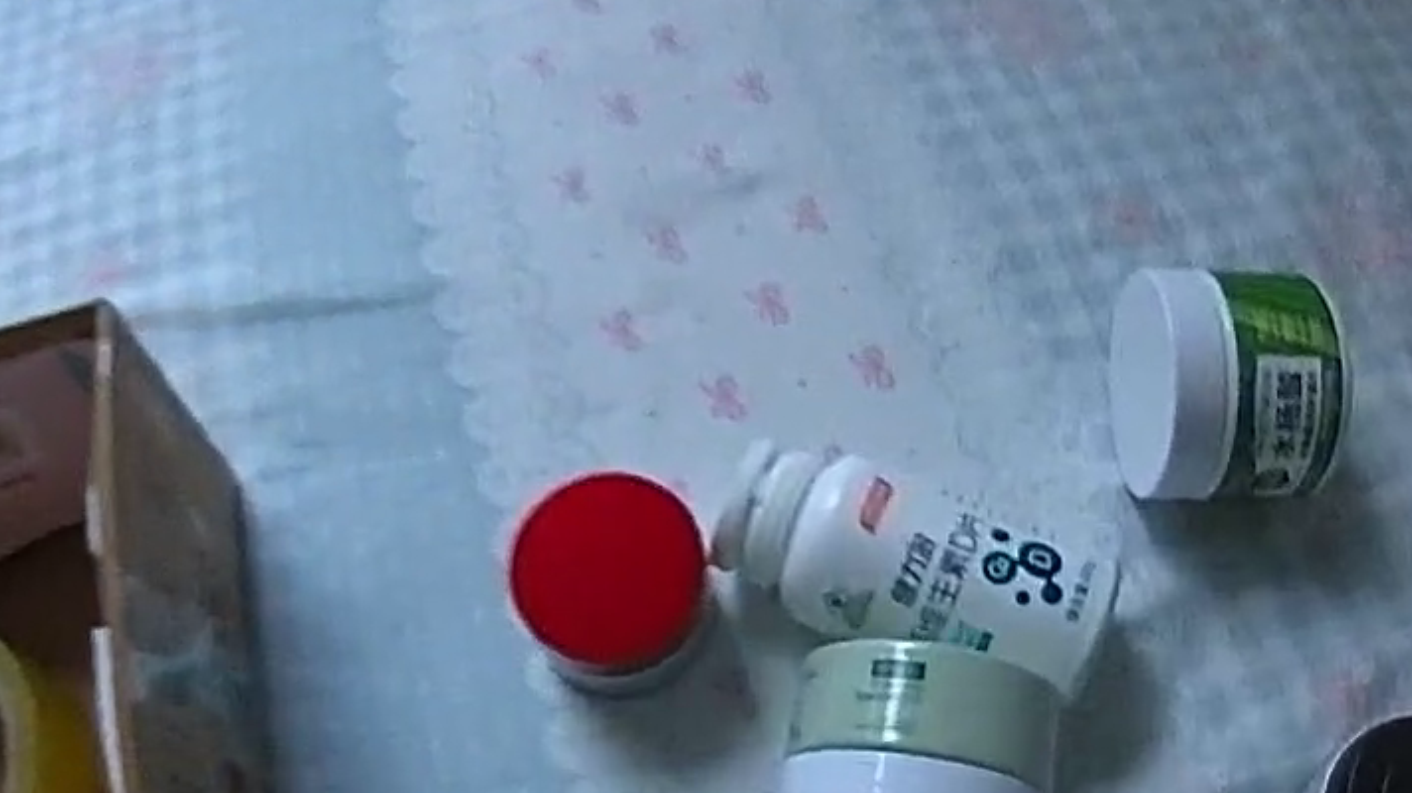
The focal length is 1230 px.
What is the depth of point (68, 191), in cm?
38.2
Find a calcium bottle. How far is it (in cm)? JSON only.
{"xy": [871, 556], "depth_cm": 31.1}
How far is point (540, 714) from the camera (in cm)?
33.4
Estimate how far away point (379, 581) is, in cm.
34.4
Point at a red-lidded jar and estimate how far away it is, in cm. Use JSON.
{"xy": [605, 556], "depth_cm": 31.1}
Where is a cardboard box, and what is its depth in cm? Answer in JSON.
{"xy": [32, 484], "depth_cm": 30.6}
